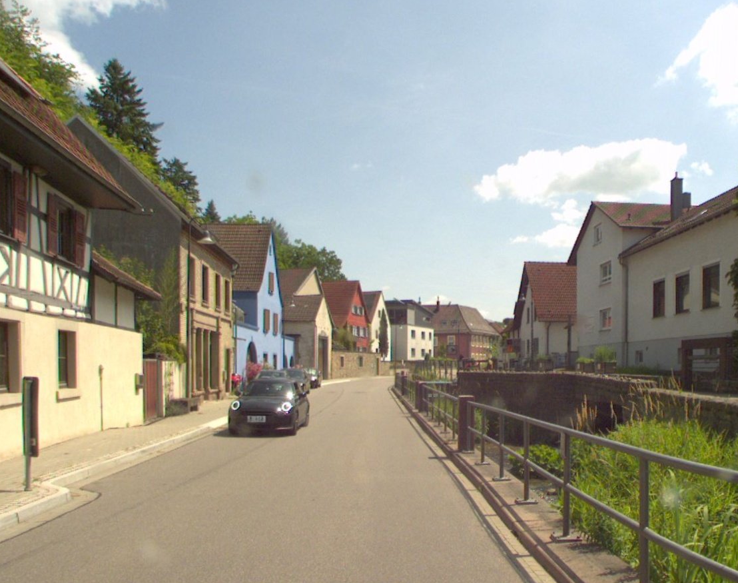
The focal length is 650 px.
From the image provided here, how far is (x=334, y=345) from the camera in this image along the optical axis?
69.1 meters

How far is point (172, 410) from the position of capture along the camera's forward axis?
73.5 ft

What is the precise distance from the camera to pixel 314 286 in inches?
2727

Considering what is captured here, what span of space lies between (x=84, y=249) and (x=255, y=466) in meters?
7.22

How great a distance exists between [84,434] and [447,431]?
331 inches

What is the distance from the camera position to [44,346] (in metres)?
12.9

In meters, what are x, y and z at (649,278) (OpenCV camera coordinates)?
(14.15, -0.63, 31.44)

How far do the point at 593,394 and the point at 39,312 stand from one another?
13216 millimetres

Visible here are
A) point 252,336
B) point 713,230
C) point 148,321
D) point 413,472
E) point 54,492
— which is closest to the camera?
point 54,492

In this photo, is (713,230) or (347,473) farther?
(713,230)

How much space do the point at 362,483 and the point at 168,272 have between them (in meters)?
18.1

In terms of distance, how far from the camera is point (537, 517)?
647 centimetres

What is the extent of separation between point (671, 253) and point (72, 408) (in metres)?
25.4

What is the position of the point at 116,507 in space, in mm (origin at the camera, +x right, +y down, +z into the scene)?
(-2971, 2559, 7805)

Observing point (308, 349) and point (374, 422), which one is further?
point (308, 349)

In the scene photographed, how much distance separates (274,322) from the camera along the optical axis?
164 feet

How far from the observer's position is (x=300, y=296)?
66154 mm

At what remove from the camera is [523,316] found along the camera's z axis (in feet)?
186

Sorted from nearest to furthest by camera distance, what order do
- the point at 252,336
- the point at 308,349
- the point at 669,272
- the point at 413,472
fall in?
the point at 413,472
the point at 669,272
the point at 252,336
the point at 308,349

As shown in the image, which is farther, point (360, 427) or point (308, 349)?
point (308, 349)

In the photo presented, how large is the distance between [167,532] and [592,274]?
36.8 meters

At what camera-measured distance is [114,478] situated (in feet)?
33.0

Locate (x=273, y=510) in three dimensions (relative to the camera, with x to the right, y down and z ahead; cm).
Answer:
(-109, 252, 740)
